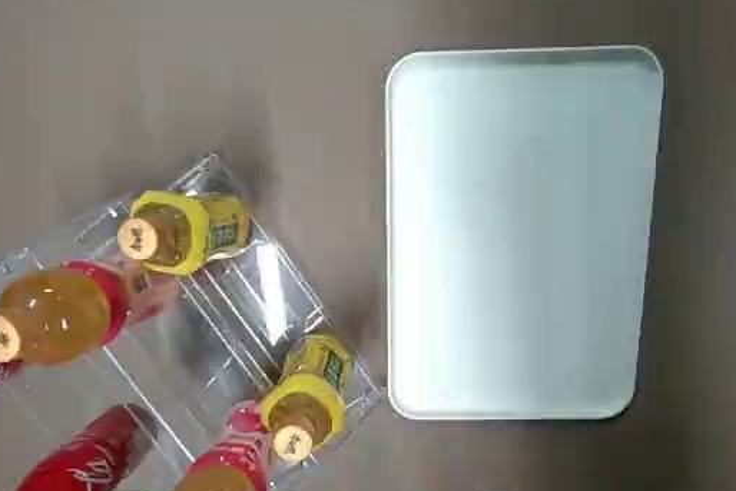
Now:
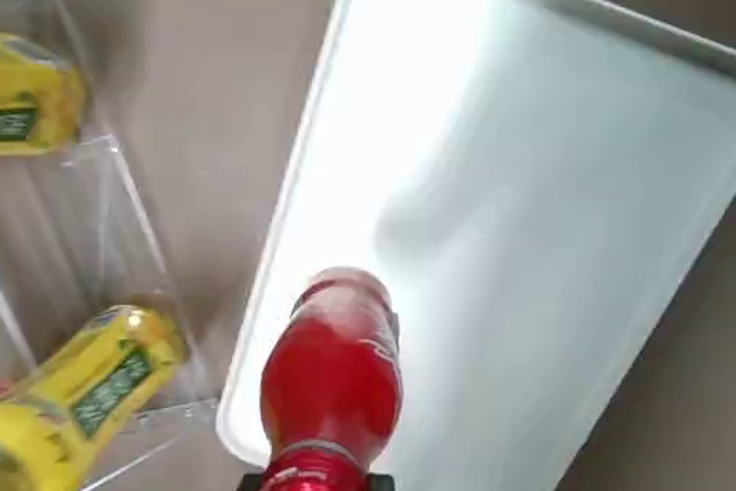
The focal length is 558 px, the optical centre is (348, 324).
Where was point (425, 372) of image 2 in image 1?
[515, 312]
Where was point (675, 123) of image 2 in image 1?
[606, 98]
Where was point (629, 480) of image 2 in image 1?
[686, 337]
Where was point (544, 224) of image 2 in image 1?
[553, 186]
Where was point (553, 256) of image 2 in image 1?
[567, 204]
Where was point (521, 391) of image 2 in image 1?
[584, 300]
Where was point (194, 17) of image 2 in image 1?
[301, 145]
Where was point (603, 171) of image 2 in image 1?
[576, 141]
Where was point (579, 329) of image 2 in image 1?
[604, 244]
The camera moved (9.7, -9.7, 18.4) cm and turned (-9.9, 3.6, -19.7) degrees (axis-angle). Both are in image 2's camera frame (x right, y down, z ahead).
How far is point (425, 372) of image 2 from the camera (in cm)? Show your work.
Match in image 1: (515, 312)
Lens distortion: small
With the camera's turn undone = (515, 312) rotated by (9.9, -3.6, 19.7) degrees = (490, 268)
Shift in y = 268 - 372 = -104 px
Pixels from centre = 268 - 324 = -56 px
Depth = (focal length · move down - pixels from centre · move ahead) / shift = (558 · (-9.7) - (-56) · 18.4) / (-104) = (-5412.6 - (-1030.4)) / (-104) = -4382.2 / (-104) = 42.1 cm
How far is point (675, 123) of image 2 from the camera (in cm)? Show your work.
Match in image 1: (606, 98)
Lens distortion: small
With the camera's turn undone = (606, 98) rotated by (9.9, -3.6, 19.7) degrees = (662, 91)
Shift in y = 91 - 123 = -32 px
Pixels from centre = 91 - 324 = -233 px
Depth = (focal length · move down - pixels from centre · move ahead) / shift = (558 · (-9.7) - (-233) · 18.4) / (-32) = (-5412.6 - (-4287.2)) / (-32) = -1125.4 / (-32) = 35.2 cm
